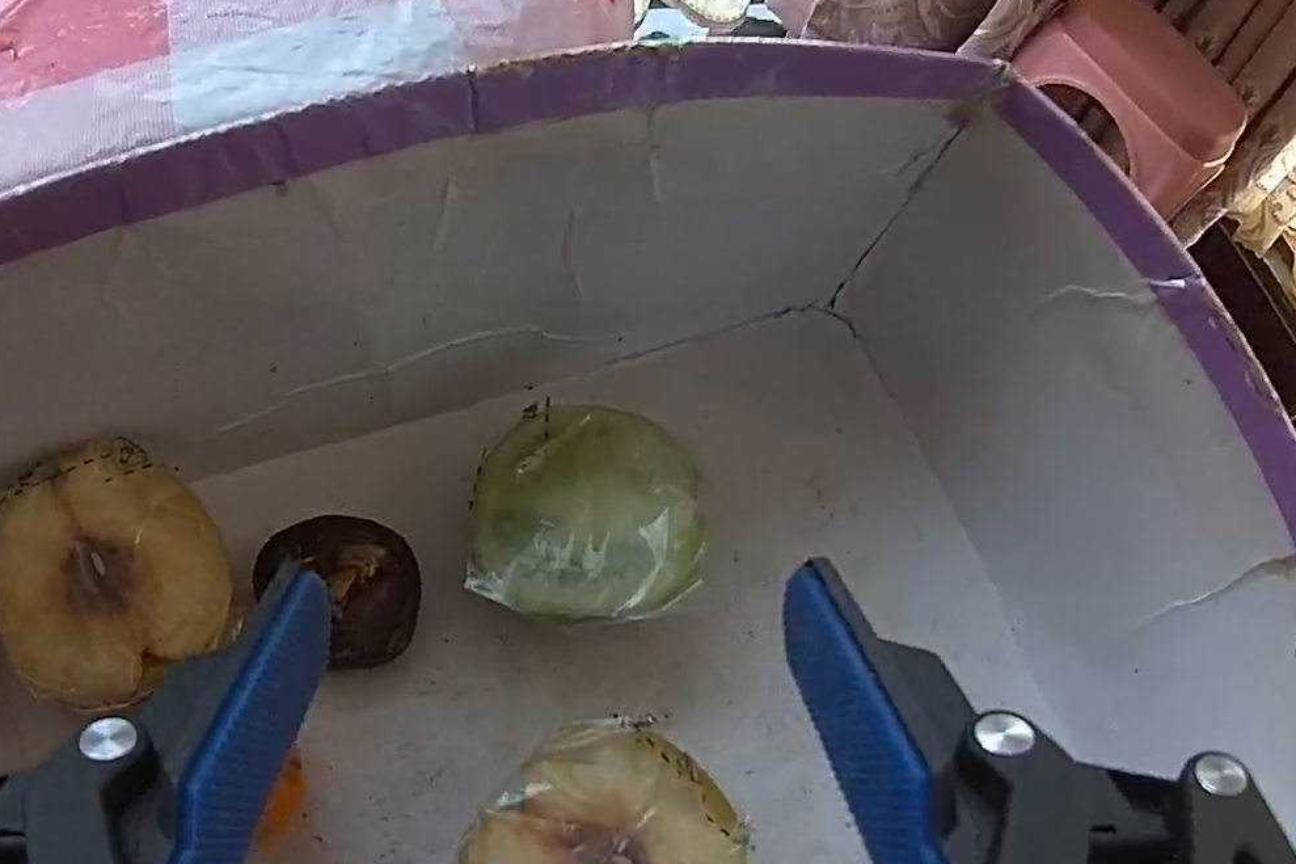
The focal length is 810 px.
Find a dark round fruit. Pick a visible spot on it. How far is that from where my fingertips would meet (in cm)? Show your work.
Where the fingertips would meet: at (566, 596), depth ≈ 12.9 cm
Dark round fruit: at (368, 567), depth ≈ 18.2 cm
Ahead = object depth − fingertip depth = 18.2 − 12.9 = 5.3 cm
Right of the fingertips ≈ -4.6 cm
Down from the fingertips ≈ 0.9 cm
Straight-line distance = √(ahead² + right² + down²) = √(5.3² + (-4.6)² + 0.9²) = 7.1 cm
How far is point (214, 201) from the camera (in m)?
0.132
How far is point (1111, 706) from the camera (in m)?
0.192
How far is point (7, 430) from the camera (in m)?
0.151
